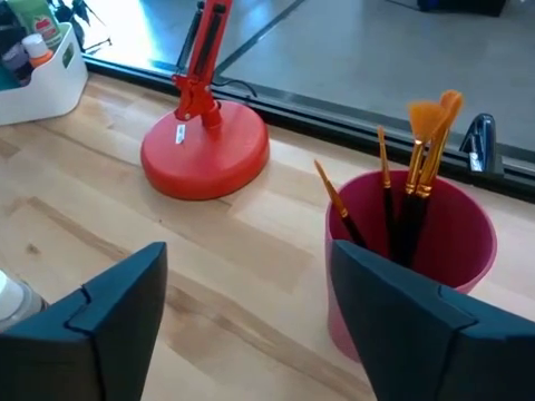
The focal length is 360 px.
**what in-plane offset gets the end effector aligned with the pink cup @ (454, 257) in the wrist cam view
In metres, please. No need to be exact. Answer in JSON. Use signs: + is right and up.**
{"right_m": 0.11, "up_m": -0.04}

**Are my fingertips within 0.05 m of the thin wooden-handled paintbrush @ (338, 204)? Answer in JSON.**
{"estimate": false}

**If the end effector travels 0.04 m straight along where it's pointed, does it stop short of the pink cup @ (454, 257)? Answer in JSON.**
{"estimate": true}

